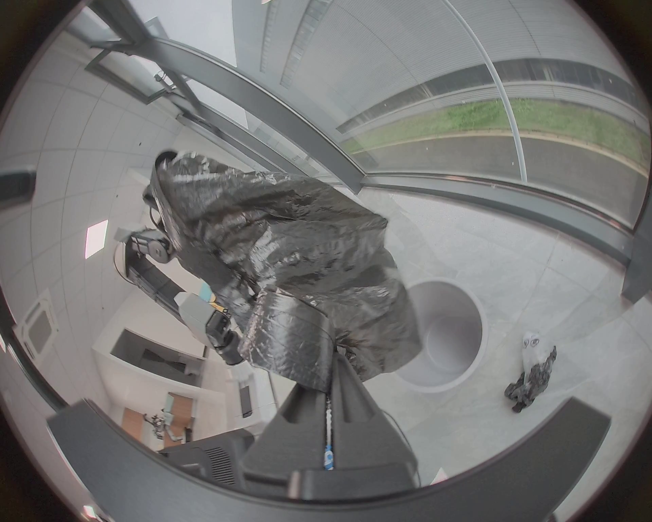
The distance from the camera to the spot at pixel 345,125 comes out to 771 mm.
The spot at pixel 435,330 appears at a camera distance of 474 mm.
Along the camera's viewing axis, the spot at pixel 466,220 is 533 mm out.
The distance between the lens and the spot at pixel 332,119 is 785 mm.
